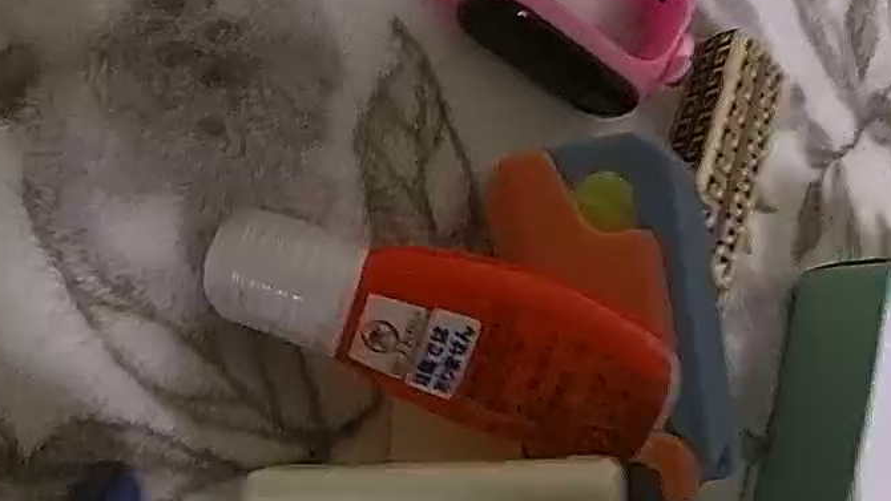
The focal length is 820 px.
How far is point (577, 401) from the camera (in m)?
0.119
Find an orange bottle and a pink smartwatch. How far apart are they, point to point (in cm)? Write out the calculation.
Orange bottle: at (471, 339), depth: about 12.0 cm
Pink smartwatch: at (500, 3), depth: about 14.5 cm
Gap across the image: about 6.1 cm
Depth gap = 14.5 - 12.0 = 2.5 cm
Straight-line distance = sqrt(gap across the image^2 + depth gap^2) = sqrt(6.1^2 + 2.5^2) = 6.6 cm
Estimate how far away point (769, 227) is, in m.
0.197
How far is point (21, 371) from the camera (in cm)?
11.8
